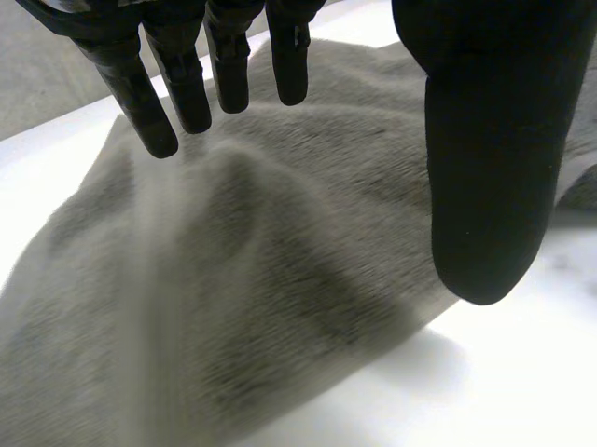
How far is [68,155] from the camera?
45.8cm

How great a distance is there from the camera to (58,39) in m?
0.543

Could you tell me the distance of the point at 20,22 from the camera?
50.8 centimetres

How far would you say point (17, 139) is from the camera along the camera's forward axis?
527 millimetres

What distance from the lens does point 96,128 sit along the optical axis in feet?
1.679

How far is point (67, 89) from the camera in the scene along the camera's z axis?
0.568m

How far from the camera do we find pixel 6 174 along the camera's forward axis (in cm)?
44.3

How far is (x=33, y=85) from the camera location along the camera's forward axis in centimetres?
53.7
